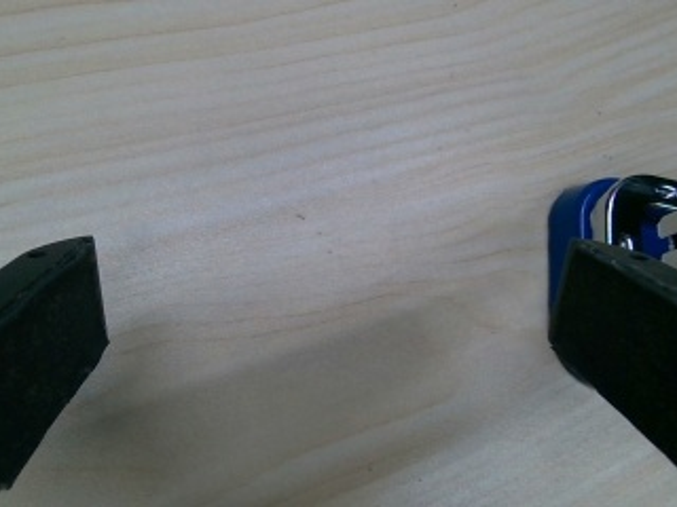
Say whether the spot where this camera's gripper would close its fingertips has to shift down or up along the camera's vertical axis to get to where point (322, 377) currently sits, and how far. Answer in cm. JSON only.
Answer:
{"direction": "down", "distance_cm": 2.8}

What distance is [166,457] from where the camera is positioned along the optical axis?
0.326ft

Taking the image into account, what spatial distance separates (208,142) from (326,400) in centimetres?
7.6

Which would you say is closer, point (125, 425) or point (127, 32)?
point (125, 425)

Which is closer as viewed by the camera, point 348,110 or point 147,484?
point 147,484

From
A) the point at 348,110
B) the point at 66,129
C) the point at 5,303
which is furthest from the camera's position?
the point at 348,110

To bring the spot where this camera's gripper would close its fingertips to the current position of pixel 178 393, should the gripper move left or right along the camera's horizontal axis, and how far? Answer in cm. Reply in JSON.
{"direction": "left", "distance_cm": 3.7}

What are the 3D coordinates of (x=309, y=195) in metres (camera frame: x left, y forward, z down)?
(0.008, 0.127, -0.016)

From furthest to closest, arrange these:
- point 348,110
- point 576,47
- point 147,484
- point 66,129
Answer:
point 576,47 > point 348,110 > point 66,129 > point 147,484

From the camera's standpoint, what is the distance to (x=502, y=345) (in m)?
0.125

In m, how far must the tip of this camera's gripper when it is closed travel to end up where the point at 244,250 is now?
0.025

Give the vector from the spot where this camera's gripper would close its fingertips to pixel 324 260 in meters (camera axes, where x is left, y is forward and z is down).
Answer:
(0.003, 0.010, 0.000)

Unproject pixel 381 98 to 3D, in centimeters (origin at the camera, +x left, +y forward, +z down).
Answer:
(-1.3, 14.2, -4.8)

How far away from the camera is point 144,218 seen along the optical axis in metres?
0.115

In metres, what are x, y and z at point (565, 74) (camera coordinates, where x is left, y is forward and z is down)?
(-0.075, 0.160, -0.060)

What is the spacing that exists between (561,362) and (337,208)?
0.236ft

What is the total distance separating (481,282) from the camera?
12.9 cm

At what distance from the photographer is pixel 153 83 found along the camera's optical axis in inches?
5.04

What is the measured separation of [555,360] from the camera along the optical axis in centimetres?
12.7

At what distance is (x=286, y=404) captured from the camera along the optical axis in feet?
0.356

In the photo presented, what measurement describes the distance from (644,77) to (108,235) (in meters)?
0.180

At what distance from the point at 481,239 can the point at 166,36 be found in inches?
4.35

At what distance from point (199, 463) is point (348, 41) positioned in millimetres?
129

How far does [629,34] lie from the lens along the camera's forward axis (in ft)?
0.564

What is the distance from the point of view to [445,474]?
11.1cm

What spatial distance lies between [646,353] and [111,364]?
105 mm

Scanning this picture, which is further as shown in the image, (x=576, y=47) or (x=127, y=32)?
(x=576, y=47)
